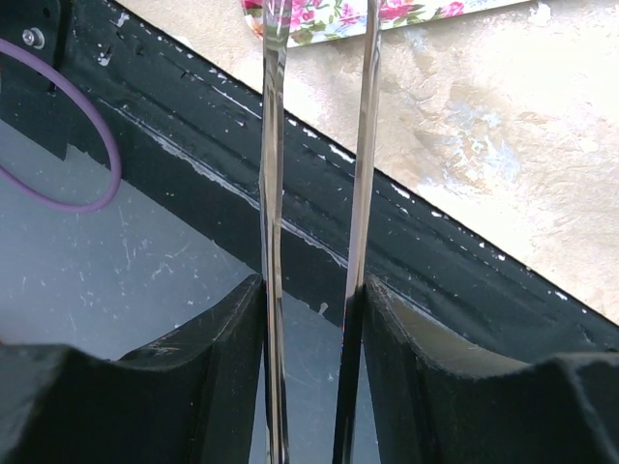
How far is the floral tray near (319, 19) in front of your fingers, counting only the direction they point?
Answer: 5.7 in
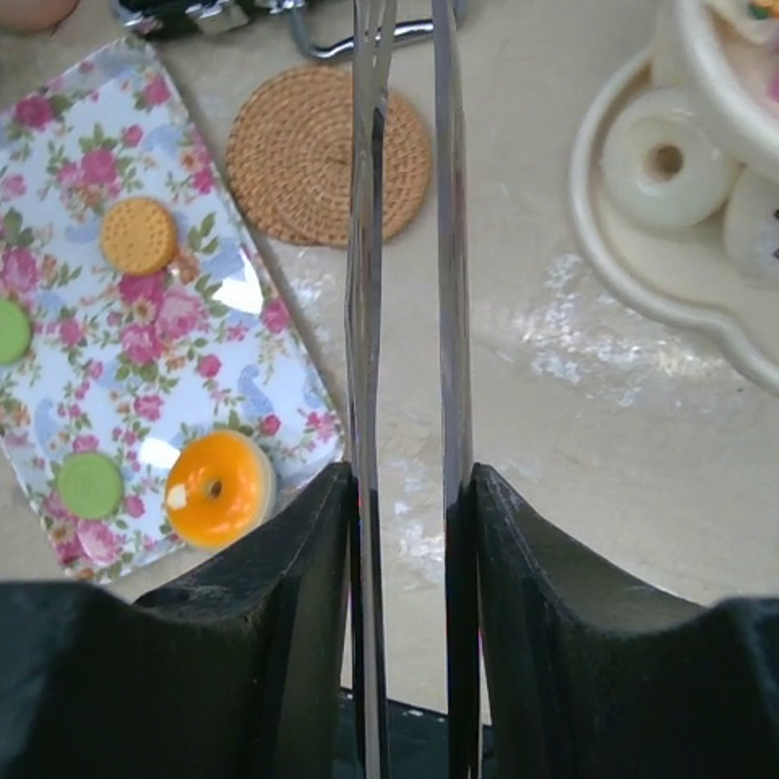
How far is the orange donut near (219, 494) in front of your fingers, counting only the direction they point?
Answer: 4.4 in
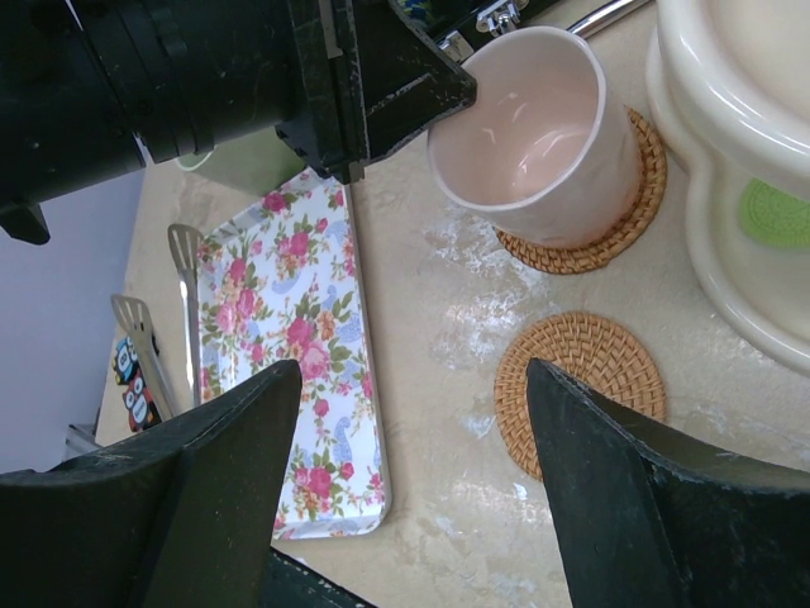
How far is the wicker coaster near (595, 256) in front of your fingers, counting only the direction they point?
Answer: 4.9 in
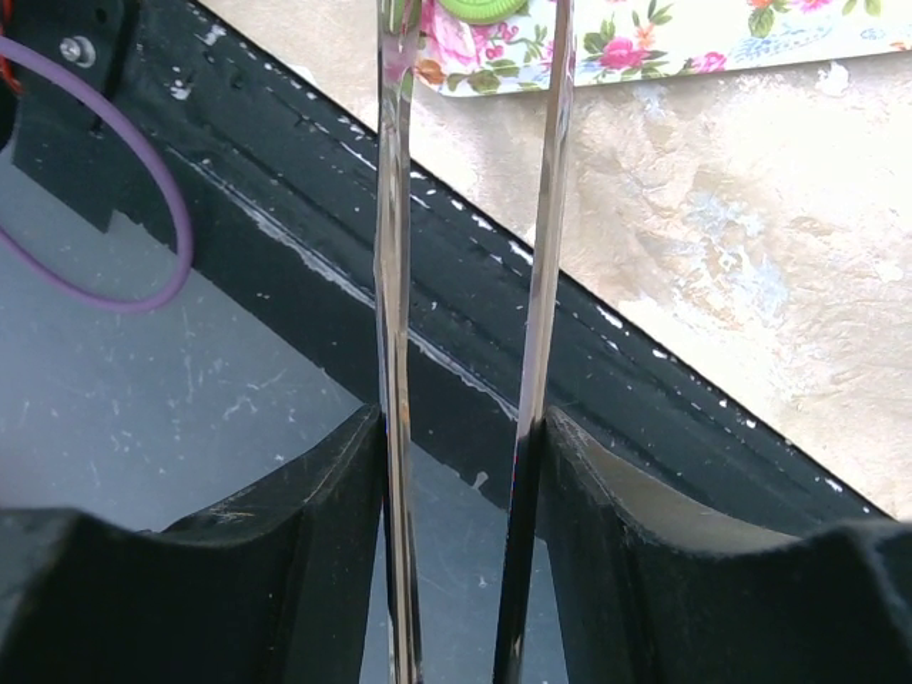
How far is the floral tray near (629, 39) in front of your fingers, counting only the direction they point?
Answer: 5.0 in
